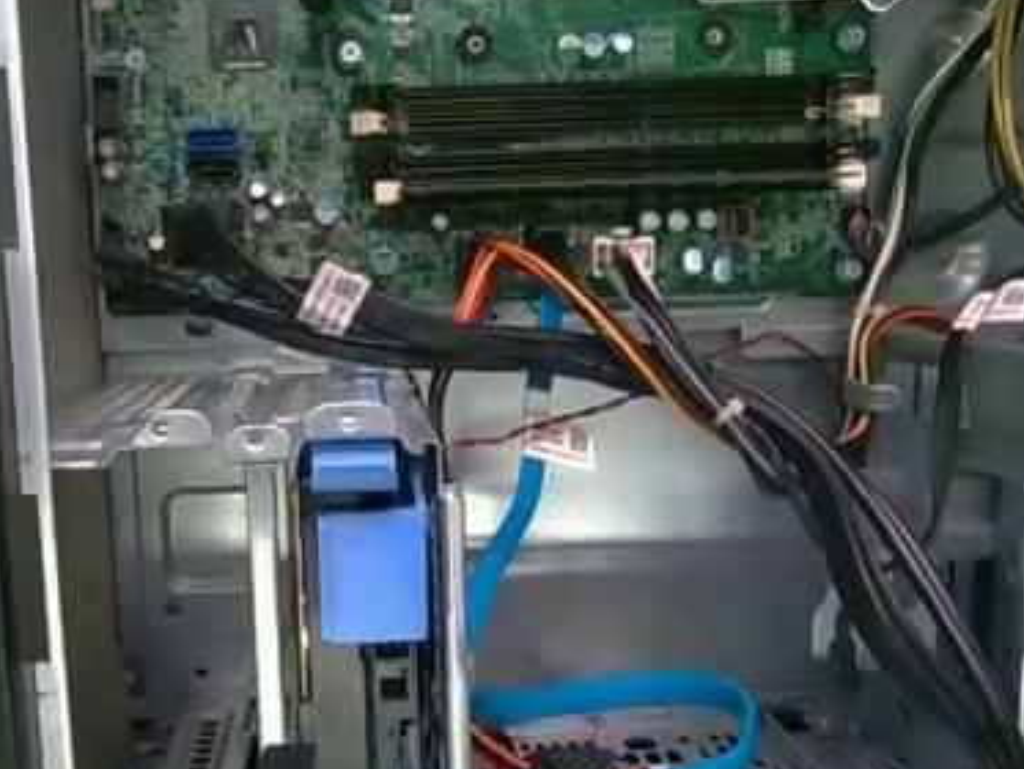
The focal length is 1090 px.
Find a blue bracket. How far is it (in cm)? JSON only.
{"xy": [369, 498], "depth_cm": 21.6}
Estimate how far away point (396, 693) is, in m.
0.223
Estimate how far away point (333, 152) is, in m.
0.342
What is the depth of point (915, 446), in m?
0.310
